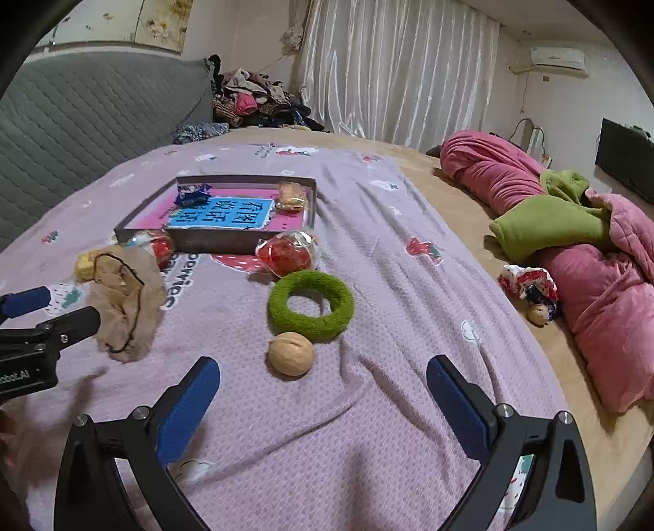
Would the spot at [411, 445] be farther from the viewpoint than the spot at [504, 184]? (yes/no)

no

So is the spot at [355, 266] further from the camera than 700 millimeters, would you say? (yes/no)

no

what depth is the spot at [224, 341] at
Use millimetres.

188 millimeters

